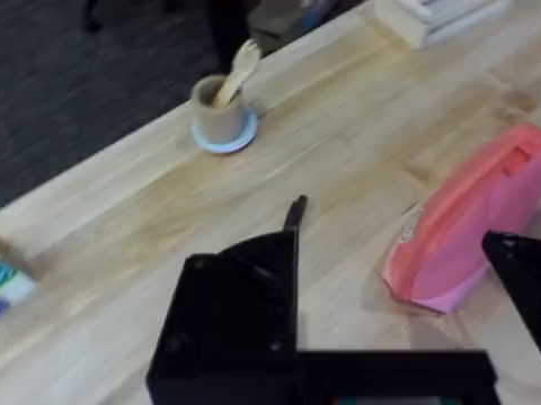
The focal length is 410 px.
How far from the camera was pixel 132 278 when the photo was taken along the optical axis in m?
0.452

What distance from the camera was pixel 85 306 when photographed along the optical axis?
0.442m

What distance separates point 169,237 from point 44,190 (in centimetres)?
18.0

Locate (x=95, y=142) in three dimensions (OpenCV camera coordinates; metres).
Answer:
(-0.708, -0.244, 1.721)

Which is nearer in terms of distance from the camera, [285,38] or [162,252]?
[162,252]

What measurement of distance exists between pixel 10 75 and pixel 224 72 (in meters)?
1.067

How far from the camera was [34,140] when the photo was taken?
1769mm

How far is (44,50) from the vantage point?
2067 millimetres

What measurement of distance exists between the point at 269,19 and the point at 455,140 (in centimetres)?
149.4

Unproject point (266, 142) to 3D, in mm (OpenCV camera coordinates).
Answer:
(-5, -77, 527)

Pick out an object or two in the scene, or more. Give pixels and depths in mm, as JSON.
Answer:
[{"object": "bag", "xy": [471, 219], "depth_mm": 352}]

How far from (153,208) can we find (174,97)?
4.573 ft

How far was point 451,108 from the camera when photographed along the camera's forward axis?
20.64 inches

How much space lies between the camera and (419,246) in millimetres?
344

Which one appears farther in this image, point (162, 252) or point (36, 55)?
point (36, 55)

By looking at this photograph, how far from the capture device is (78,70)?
6.435 ft

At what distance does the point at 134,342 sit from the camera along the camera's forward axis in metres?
0.417

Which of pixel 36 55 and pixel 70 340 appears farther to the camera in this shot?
pixel 36 55
